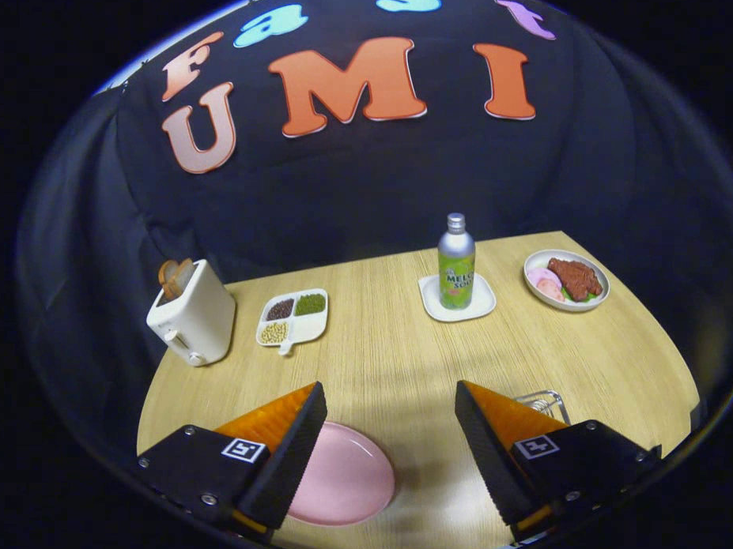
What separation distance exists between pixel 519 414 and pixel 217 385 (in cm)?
49.9

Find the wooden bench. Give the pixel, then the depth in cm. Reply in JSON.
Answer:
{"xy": [384, 344], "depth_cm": 41.3}

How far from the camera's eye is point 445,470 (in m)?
0.209

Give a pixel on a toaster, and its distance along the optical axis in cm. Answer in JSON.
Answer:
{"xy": [192, 313], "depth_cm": 39.1}

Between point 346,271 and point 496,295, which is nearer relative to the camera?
point 496,295

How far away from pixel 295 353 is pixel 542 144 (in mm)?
809

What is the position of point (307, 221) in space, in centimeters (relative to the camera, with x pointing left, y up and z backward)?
(16.8, 17.1, -70.3)

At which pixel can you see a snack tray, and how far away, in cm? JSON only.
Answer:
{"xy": [295, 317], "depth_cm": 50.5}

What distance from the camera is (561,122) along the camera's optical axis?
1.371 ft

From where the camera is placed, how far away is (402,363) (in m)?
0.371

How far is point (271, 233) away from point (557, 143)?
0.873 metres

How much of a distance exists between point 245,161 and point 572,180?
92.3cm

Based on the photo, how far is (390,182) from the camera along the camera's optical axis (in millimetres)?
610

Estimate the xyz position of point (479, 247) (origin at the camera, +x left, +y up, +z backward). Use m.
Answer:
(-0.274, 0.078, -0.588)

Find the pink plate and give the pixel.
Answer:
(345, 479)

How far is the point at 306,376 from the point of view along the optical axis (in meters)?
0.388

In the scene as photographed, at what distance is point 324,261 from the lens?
78.5cm

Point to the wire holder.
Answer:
(545,401)

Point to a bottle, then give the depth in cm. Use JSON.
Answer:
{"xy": [455, 262], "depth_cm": 36.8}

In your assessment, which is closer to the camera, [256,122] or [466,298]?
[466,298]

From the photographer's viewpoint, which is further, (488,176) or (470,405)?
(488,176)

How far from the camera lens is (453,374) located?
33.0cm

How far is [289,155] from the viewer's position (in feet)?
1.895
